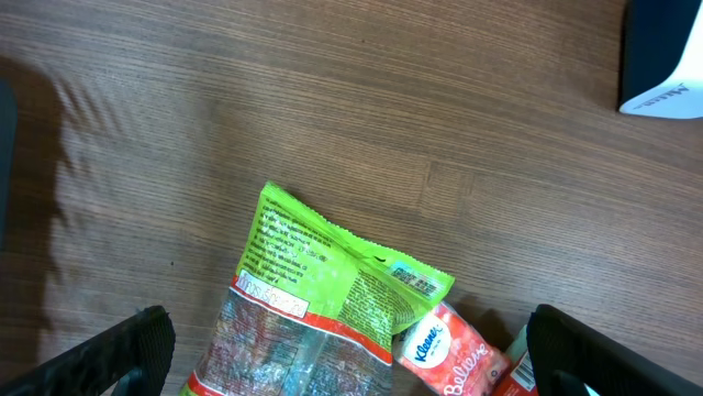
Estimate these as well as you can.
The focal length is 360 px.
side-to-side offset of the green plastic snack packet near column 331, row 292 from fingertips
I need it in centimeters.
Left by 1.3 centimeters
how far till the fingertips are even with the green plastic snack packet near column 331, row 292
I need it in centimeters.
Approx. 10.3 centimeters
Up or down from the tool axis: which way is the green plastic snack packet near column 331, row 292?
Down
